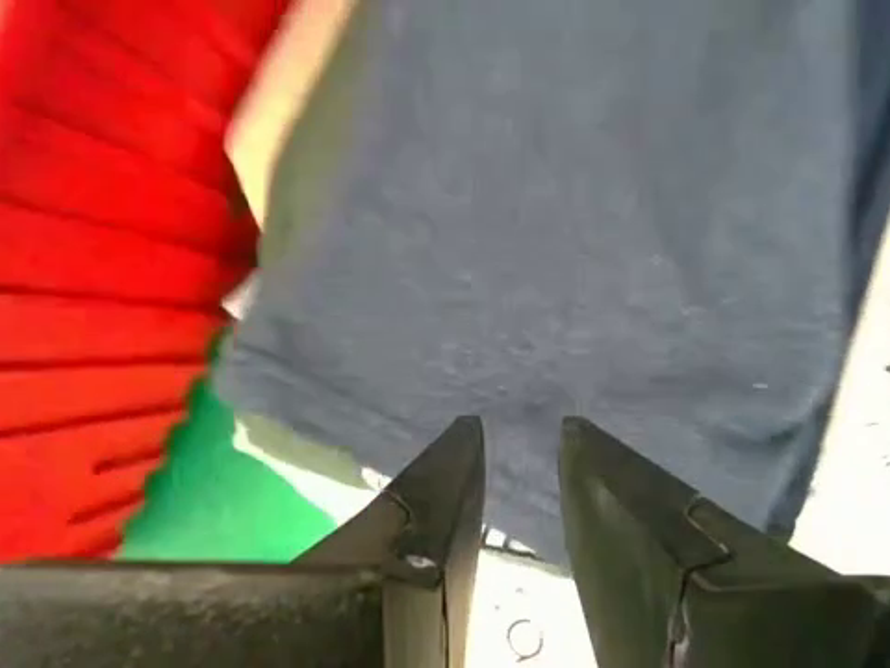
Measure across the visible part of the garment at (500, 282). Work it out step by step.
Physical size ~ 18.1 cm
Edges: (264, 282), (855, 282)
Size in the image = 855 - 264 = 591 px
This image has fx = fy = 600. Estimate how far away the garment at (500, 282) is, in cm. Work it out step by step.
Depth = focal length * physical size / size in the image = 600 * 18.1 / 591 = 18.4 cm
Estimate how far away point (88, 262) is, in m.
0.239
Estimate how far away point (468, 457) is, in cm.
8.7
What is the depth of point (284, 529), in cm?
36.0
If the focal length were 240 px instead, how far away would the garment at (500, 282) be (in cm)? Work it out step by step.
Depth = focal length * physical size / size in the image = 240 * 18.1 / 591 = 7.4 cm
